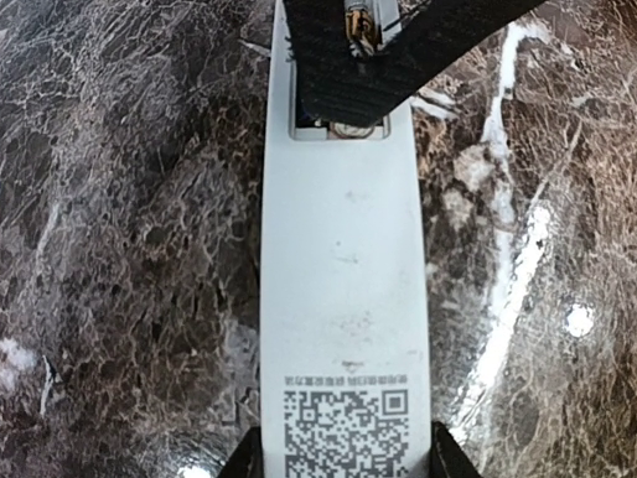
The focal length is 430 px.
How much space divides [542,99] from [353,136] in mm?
73

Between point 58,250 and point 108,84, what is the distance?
0.06 meters

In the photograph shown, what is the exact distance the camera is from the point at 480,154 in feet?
0.38

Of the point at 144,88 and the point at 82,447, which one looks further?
the point at 144,88

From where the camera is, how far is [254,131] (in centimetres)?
12.1

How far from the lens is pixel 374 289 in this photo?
0.09 meters

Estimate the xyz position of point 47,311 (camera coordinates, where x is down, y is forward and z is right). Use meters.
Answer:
(0.023, 0.110, -0.082)

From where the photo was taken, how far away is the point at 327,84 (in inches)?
3.01

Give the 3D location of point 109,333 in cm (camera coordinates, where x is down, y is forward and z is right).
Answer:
(2.7, 10.8, -5.9)

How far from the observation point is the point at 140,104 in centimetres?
12.5

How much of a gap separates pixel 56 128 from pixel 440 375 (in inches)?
5.68

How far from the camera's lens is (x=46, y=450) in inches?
3.92

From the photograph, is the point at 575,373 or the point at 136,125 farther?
the point at 136,125

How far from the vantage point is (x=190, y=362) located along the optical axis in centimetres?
10.5

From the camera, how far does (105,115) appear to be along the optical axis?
4.93 inches

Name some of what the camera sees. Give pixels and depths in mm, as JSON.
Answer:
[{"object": "remote control", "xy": [343, 292], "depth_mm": 87}]

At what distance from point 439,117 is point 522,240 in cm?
4.4
